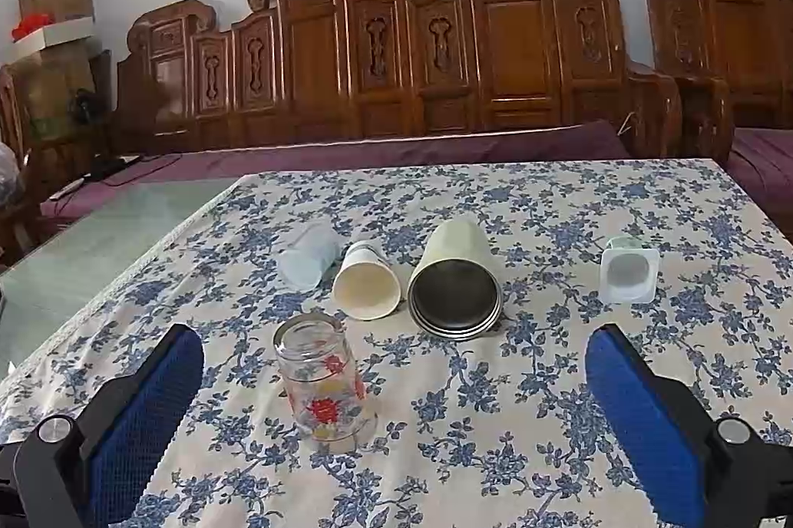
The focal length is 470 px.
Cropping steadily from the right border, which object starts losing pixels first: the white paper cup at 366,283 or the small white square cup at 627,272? the small white square cup
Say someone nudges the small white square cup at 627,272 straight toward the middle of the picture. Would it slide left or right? left
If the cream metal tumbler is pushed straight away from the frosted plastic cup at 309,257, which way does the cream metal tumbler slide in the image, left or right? right
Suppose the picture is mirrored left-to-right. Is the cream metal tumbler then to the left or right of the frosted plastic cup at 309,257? left
